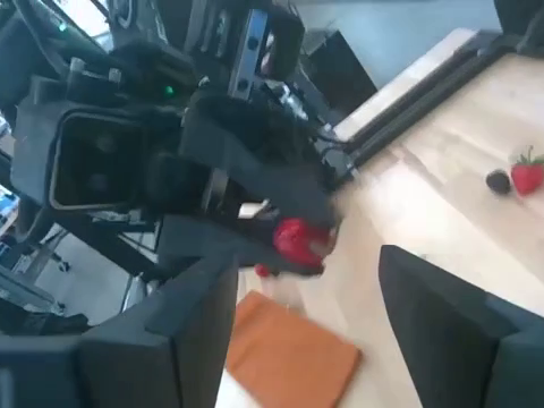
The estimated depth of the point at 342,358 from the camera is 405 millimeters.
The estimated depth of the point at 36,181 from the camera is 167 millimeters.
The estimated depth of the point at 188,383 from the camera is 62 millimeters.
The estimated depth of the point at 47,171 from the camera is 163 millimeters.
